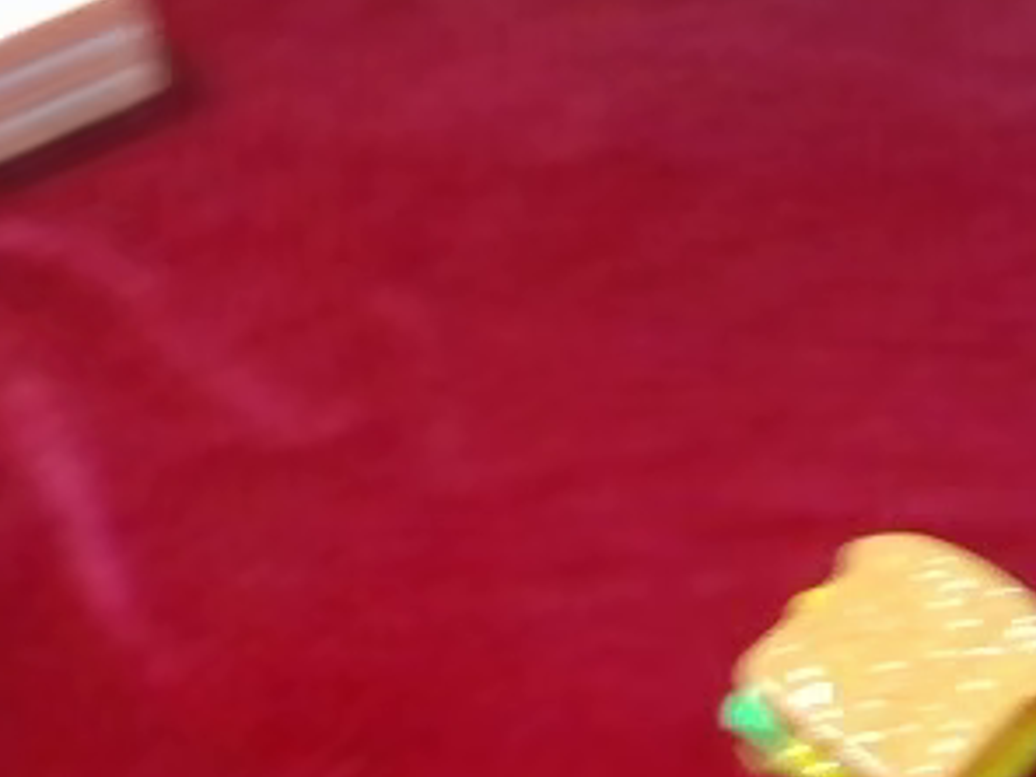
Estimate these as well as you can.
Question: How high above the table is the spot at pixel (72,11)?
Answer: 3.2 cm

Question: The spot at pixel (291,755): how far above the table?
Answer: 0.0 cm

